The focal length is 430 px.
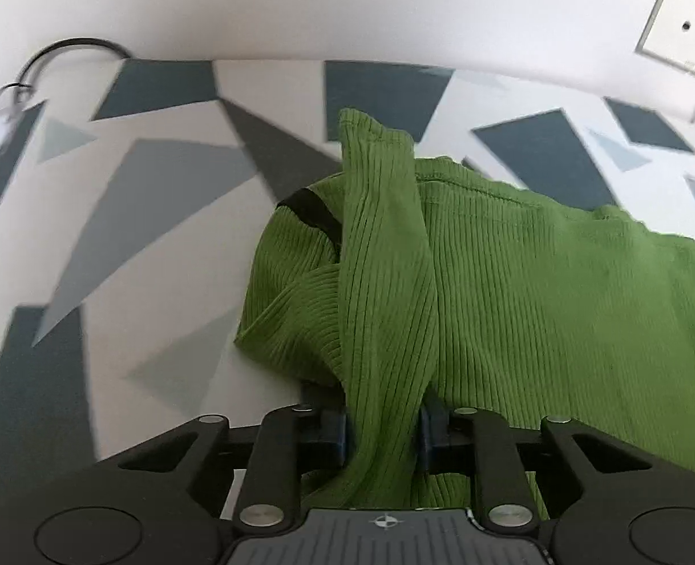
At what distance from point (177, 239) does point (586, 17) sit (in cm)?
36.9

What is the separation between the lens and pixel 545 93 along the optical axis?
12.77 inches

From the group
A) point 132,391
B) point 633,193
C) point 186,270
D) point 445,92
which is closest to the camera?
point 132,391

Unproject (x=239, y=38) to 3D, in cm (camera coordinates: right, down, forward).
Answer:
(-9.4, -20.4, 31.3)

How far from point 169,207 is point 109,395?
11.2 cm

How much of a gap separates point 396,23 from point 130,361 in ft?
1.021

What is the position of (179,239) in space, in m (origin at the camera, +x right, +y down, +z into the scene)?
(-0.091, -0.023, 0.220)

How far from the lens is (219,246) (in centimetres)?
21.8

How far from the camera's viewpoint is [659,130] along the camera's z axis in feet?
1.058

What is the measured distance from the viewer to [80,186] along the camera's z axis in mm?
243

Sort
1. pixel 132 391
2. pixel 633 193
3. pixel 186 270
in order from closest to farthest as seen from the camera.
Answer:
pixel 132 391
pixel 186 270
pixel 633 193

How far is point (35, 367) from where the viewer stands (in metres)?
0.178

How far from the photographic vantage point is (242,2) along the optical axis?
11.27 inches

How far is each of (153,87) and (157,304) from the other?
0.671 feet

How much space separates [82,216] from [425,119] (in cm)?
23.7

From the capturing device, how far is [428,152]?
26.3 centimetres

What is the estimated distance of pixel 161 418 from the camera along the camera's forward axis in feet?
0.550

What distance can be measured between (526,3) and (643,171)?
0.558 ft

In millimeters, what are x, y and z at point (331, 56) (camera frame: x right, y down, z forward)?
(-17, -192, 333)

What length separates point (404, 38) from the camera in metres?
0.318

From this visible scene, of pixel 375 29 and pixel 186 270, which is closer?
pixel 186 270

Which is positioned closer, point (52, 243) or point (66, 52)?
point (52, 243)

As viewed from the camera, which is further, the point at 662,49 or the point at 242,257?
the point at 662,49
